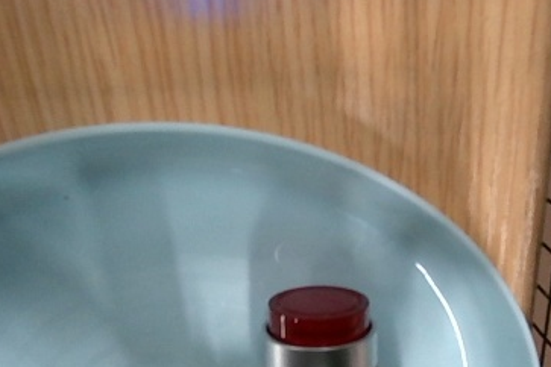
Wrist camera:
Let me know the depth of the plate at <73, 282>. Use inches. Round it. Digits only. 5
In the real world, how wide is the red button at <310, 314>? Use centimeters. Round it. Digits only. 2
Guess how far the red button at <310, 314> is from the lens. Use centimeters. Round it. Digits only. 13
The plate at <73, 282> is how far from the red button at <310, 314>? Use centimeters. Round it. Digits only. 6
